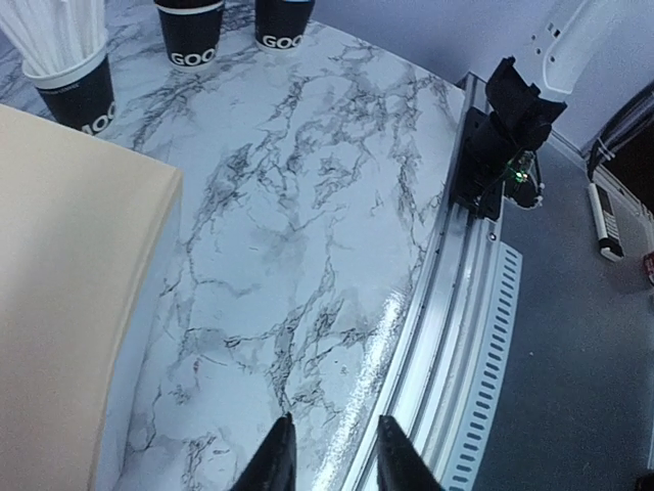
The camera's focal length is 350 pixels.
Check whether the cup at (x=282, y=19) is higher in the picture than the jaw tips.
Yes.
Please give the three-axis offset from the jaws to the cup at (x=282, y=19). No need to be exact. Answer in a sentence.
Measured from the fingertips in the gripper frame, the cup at (x=282, y=19) lies 65mm to the left, 200mm up and 385mm forward.
